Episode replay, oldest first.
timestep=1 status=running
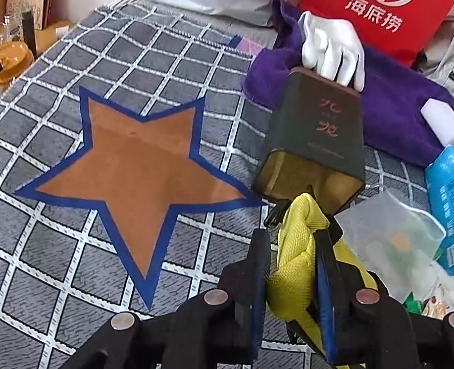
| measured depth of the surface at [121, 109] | 267 mm |
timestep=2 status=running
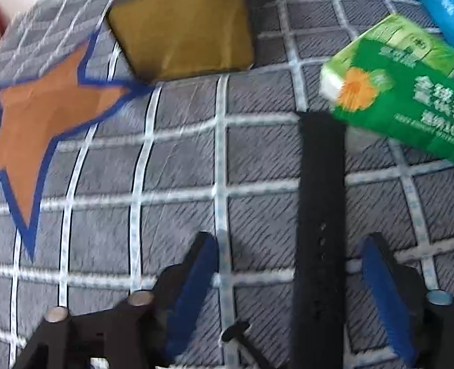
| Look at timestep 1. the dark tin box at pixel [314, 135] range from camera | 225 mm |
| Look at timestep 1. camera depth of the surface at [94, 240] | 201 mm |
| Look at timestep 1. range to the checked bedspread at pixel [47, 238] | 191 mm |
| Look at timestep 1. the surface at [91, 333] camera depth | 168 mm |
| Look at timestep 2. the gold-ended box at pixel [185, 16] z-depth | 140 mm |
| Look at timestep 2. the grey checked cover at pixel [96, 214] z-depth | 145 mm |
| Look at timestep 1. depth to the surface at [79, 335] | 164 mm |
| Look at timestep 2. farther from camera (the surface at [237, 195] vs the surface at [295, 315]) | the surface at [237, 195] |
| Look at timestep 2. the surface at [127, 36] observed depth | 153 mm |
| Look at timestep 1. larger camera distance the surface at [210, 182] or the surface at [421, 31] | the surface at [421, 31] |
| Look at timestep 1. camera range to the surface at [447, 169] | 283 mm |
